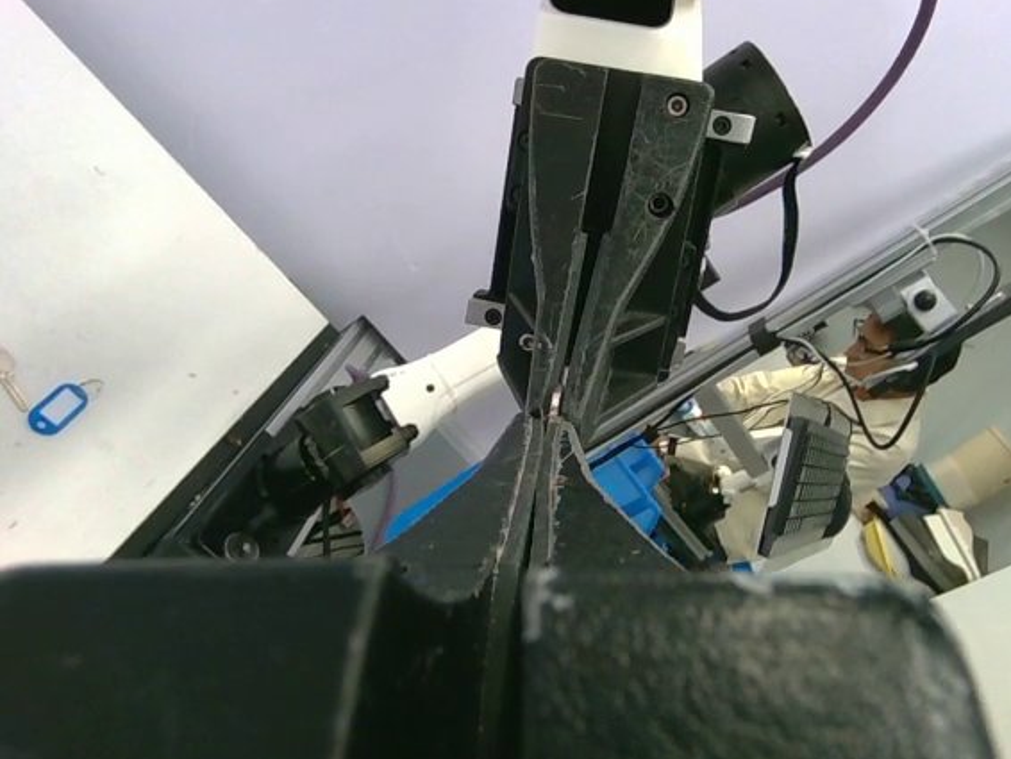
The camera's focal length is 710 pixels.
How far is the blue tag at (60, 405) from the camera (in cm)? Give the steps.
True size ≈ 4.6 cm
Edges: (35, 431), (80, 386)
Size in the image = √((80 - 35)² + (431 - 386)²) = 64 px
Distance = focal length · true size / size in the image = 710 · 4.6 / 64 = 51.0 cm
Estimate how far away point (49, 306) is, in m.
0.533
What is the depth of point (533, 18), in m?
0.711
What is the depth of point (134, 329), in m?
0.586
